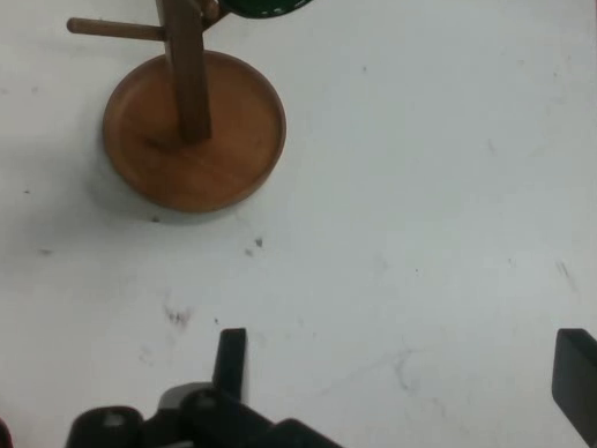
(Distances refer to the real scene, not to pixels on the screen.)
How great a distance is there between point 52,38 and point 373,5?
0.959ft

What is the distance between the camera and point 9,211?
0.553 meters

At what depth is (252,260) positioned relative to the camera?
1.814 feet

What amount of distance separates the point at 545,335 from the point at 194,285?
0.898 feet

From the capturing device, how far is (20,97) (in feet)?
1.942

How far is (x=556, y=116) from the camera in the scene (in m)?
0.622

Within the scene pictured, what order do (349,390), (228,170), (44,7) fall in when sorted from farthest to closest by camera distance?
(44,7) → (228,170) → (349,390)

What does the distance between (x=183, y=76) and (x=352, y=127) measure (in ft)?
0.568

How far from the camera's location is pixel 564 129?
61.7 centimetres

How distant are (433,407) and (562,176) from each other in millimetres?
231

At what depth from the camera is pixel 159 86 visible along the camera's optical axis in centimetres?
58.8

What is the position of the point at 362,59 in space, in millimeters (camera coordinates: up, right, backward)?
(149, 57, -630)

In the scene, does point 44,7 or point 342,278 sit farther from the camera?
point 44,7

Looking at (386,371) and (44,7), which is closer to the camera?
(386,371)

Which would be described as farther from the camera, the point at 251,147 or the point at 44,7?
the point at 44,7

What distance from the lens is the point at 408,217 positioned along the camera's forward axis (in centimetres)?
57.6

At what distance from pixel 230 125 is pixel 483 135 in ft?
0.721

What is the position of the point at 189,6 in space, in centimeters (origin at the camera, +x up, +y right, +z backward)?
(13.2, -6.6, -42.1)

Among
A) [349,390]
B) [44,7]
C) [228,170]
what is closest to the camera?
[349,390]

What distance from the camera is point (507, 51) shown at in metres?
0.645

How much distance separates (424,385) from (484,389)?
0.147 feet

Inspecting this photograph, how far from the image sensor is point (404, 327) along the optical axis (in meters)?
0.541

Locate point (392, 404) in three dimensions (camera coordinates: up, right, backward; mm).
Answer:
(-133, 69, -518)
